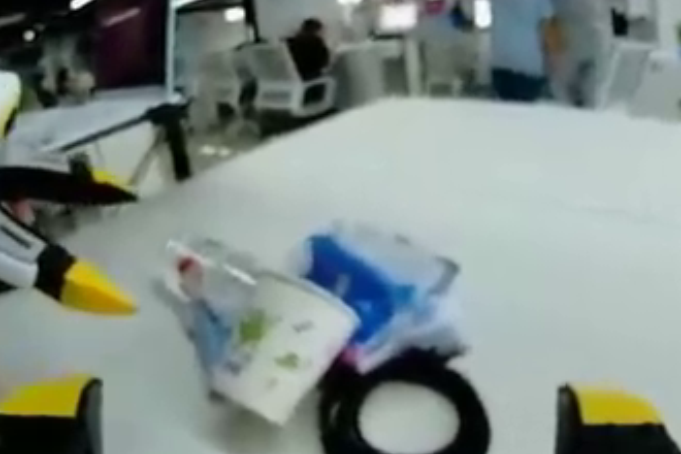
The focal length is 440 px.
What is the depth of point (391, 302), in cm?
28.8
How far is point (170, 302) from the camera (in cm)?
40.1
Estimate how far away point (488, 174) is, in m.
0.61
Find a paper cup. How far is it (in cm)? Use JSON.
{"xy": [294, 331], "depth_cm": 24.6}
